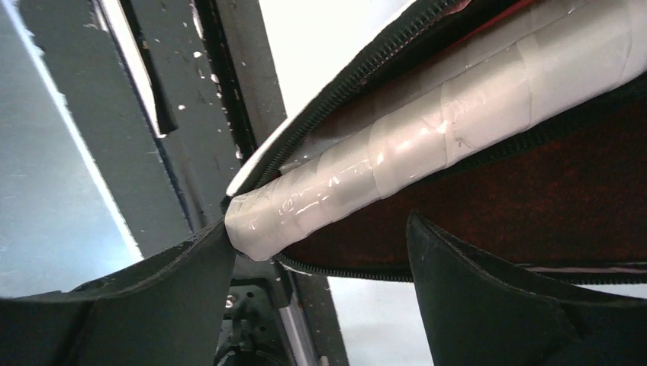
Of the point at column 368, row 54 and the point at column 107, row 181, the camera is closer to the point at column 368, row 54.
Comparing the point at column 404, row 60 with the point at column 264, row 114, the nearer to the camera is the point at column 404, row 60.
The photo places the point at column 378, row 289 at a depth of 10.8 in.
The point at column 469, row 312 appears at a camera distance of 3.3 in.
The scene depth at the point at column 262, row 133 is 9.2 in.
